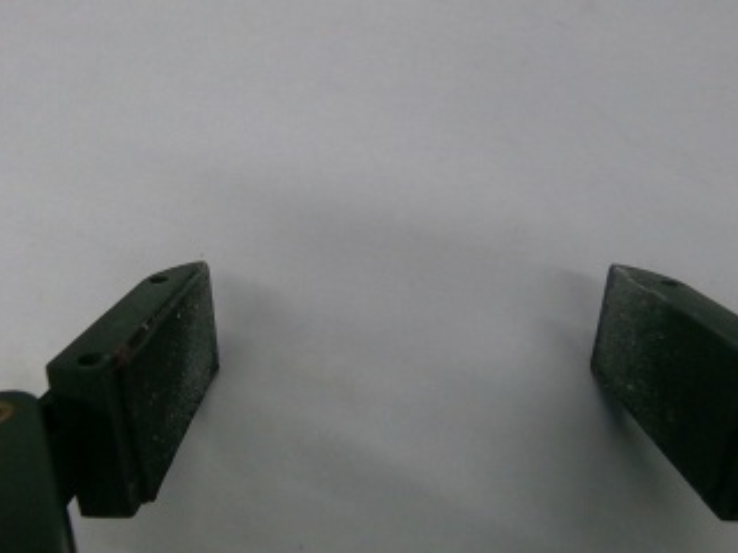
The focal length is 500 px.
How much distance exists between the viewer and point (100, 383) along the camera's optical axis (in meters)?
0.063

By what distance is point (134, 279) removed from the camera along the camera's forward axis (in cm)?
14.3

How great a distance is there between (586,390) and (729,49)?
0.480 ft

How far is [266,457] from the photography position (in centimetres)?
12.7

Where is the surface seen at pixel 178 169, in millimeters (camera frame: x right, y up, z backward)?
(-60, 34, -158)

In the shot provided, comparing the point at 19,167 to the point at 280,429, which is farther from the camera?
the point at 19,167

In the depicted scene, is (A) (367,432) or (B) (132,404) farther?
(A) (367,432)

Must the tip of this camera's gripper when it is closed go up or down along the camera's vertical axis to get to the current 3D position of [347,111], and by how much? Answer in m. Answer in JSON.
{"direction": "up", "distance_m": 0.062}

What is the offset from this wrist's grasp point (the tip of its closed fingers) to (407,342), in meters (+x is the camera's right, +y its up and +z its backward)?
(0.003, -0.012, -0.027)

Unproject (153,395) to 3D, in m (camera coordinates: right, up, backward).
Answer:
(-0.032, -0.018, -0.074)

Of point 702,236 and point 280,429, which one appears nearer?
point 280,429

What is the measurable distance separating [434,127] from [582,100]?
2.12 inches

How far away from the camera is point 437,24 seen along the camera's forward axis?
184 mm

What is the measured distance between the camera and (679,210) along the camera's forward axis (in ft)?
0.521

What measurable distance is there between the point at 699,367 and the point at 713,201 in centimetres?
11.0

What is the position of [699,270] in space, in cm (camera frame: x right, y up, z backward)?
(9.9, 0.2, -15.1)

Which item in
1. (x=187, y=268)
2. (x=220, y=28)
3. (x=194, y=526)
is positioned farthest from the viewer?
(x=220, y=28)

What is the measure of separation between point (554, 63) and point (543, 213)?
0.205ft

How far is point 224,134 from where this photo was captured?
0.163 m

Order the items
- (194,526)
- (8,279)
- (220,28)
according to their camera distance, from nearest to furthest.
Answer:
(194,526), (8,279), (220,28)

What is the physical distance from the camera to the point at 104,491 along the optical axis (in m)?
0.068

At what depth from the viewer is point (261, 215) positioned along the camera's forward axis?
0.153 metres

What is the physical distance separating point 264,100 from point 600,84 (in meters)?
0.118

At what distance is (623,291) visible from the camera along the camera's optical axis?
0.096m

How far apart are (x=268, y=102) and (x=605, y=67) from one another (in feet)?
0.395

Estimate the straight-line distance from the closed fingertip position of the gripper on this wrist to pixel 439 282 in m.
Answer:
0.037

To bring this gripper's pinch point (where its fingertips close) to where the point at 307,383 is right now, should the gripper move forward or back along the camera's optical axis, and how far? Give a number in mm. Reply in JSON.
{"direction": "forward", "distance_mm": 22}
